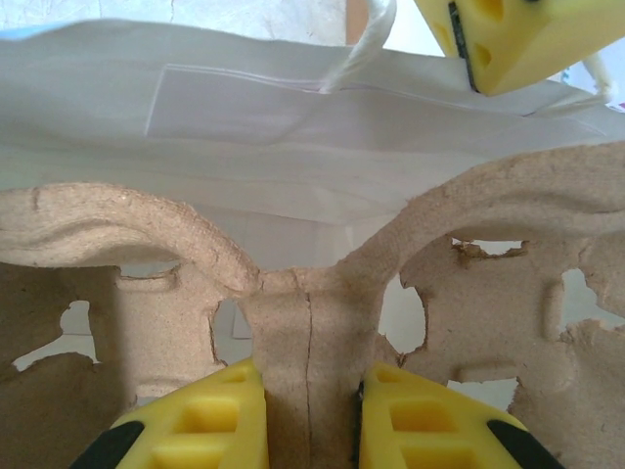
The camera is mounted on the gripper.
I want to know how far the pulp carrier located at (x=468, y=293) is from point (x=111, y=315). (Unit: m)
approx. 0.095 metres
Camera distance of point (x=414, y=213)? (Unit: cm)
approx. 6.9 centimetres
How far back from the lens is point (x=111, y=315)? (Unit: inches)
approx. 4.0 inches
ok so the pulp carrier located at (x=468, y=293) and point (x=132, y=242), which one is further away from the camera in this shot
the pulp carrier located at (x=468, y=293)
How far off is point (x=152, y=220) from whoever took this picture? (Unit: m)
approx. 0.067 metres
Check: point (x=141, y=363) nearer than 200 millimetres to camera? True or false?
true
